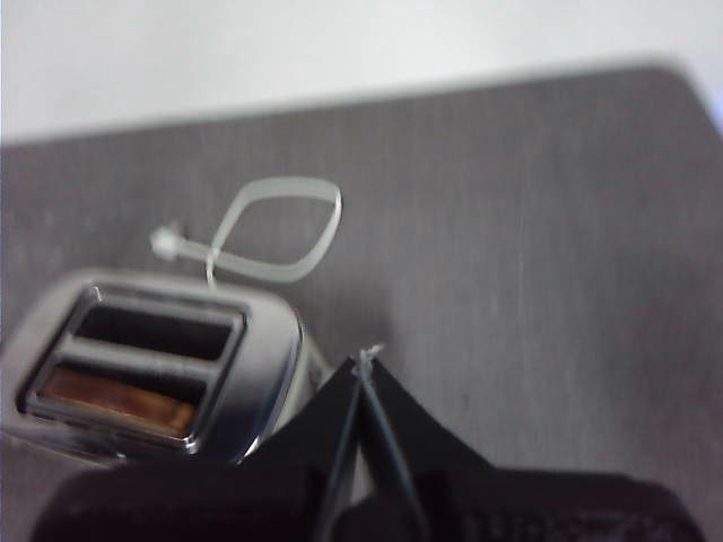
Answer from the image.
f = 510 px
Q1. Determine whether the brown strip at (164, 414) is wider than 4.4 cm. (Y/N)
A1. N.

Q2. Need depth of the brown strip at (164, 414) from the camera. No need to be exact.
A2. It's roughly 37 cm from the lens.

